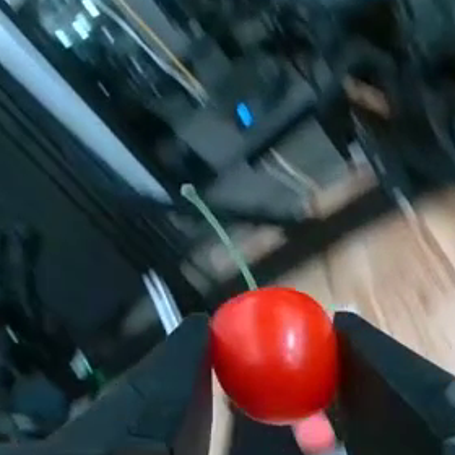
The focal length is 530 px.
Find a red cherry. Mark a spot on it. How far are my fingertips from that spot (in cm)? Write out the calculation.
Where the fingertips would meet: pixel (277, 338), depth ~ 10.9 cm
Red cherry: pixel (273, 340), depth ~ 9.3 cm
Forward = object depth - fingertip depth = 9.3 - 10.9 = -1.6 cm
Right of the fingertips ~ -0.2 cm
Down from the fingertips ~ -0.2 cm
Straight-line distance = sqrt(forward**2 + right**2 + down**2) = sqrt((-1.6)**2 + (-0.2)**2 + (-0.2)**2) = 1.6 cm
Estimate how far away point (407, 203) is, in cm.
63.6
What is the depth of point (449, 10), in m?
0.424
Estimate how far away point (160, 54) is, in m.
3.912
